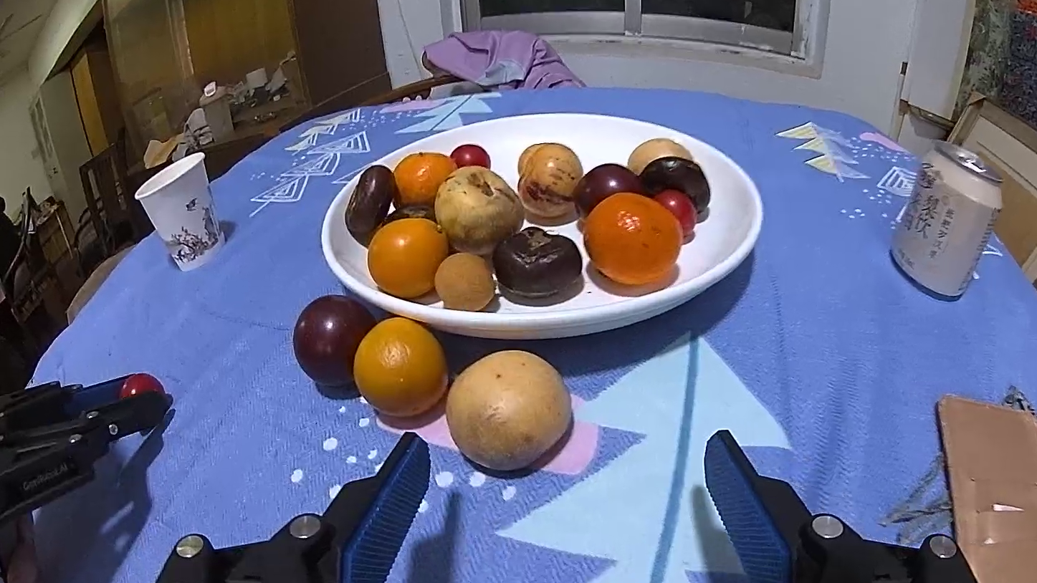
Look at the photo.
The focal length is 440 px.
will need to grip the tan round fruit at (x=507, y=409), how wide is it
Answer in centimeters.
4
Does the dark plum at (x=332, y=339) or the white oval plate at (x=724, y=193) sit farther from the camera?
white oval plate
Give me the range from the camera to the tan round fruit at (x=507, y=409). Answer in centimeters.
14
